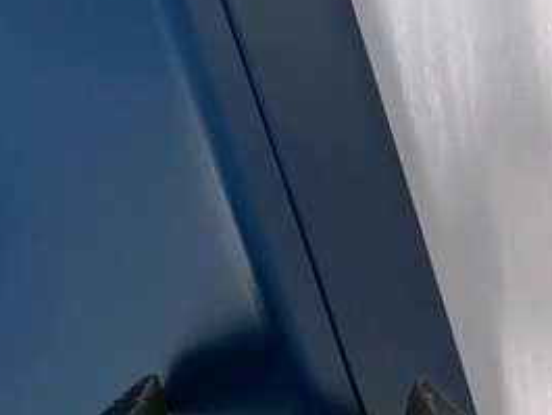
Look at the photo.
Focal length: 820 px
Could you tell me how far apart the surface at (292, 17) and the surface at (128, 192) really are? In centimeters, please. Around 5 cm.
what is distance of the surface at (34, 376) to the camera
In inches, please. Its depth is about 6 in.
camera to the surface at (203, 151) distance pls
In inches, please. 5 in or so.
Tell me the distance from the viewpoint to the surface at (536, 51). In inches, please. Maybe 7 in.
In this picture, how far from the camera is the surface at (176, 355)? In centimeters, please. Roughly 14 cm from the viewpoint.
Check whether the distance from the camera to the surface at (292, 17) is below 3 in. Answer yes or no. no
